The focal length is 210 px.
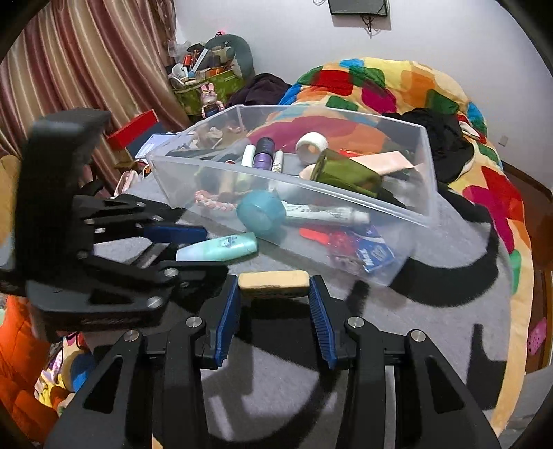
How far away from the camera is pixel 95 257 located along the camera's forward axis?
9.3cm

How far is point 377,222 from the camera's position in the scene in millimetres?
104

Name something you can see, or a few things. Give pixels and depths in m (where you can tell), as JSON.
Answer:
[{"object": "grey blanket", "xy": [397, 328], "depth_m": 0.115}, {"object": "tan eraser", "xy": [274, 280], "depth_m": 0.114}, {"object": "teal tape roll", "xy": [261, 214], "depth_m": 0.157}, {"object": "clear plastic bin", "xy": [429, 180]}, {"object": "mint green bottle", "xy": [221, 247], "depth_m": 0.167}]

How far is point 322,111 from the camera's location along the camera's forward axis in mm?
218

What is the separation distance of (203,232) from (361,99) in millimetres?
695

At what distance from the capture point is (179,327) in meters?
0.072

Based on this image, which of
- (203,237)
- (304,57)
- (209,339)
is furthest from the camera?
(304,57)

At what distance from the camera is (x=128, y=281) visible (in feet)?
0.327

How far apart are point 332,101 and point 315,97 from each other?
0.212 ft

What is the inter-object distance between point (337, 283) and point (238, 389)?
0.100 metres

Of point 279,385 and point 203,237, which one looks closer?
point 279,385

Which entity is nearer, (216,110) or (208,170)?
(208,170)

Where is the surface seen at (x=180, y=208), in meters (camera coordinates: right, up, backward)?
(-0.109, 0.025, -0.238)

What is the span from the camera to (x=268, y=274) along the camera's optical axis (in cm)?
11.6

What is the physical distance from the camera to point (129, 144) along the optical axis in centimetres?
86.3

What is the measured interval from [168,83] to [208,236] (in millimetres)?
2003

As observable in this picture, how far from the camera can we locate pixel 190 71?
1.398 metres

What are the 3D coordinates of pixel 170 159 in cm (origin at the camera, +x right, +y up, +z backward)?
(-9.2, 6.4, -17.2)
